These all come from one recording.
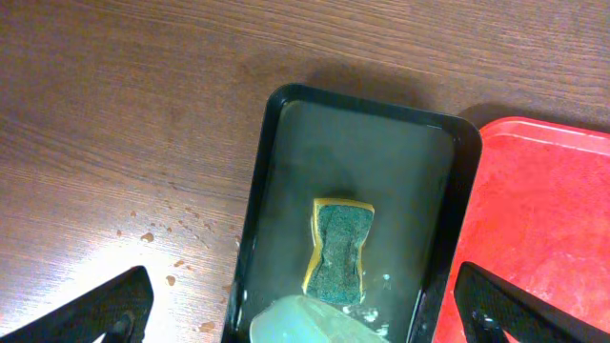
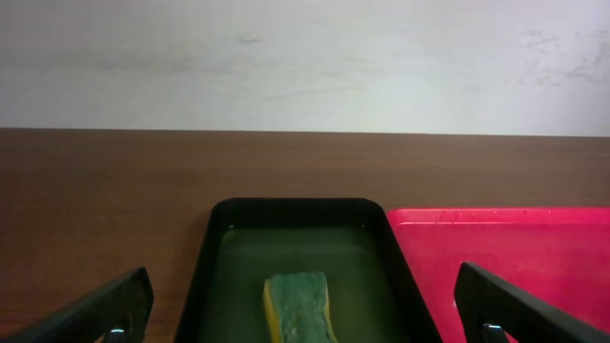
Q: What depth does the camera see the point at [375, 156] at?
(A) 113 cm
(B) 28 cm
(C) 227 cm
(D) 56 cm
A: D
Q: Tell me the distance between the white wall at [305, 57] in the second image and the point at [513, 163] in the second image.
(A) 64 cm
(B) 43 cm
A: B
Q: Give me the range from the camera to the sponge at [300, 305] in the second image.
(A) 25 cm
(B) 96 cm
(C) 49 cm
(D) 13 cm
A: A
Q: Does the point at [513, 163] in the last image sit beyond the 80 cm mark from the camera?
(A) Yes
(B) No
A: B
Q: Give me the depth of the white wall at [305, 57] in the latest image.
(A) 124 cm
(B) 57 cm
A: B
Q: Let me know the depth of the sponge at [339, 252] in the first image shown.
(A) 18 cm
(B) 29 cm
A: B
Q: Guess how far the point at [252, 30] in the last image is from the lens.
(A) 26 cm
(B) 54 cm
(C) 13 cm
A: B
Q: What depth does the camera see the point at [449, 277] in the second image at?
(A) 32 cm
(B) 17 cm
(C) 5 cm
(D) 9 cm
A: A
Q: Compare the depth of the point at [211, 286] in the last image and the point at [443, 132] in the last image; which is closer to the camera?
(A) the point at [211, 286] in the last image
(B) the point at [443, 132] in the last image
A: A
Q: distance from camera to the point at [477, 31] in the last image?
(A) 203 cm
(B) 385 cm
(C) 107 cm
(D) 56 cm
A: D
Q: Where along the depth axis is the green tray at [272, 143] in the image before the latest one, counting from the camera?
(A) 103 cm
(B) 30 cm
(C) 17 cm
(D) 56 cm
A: B
